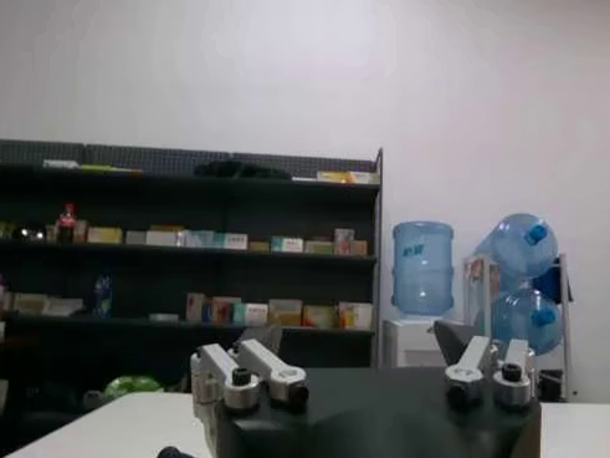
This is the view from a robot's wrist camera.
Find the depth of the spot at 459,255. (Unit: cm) Looks like 199.3 cm.
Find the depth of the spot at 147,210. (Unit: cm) Looks like 206.8 cm.
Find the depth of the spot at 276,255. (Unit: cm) Looks like 180.1 cm.
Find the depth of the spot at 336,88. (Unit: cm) Looks like 217.2 cm.
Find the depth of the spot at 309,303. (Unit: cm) Looks like 197.5 cm.
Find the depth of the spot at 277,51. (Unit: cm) Looks like 222.2 cm.
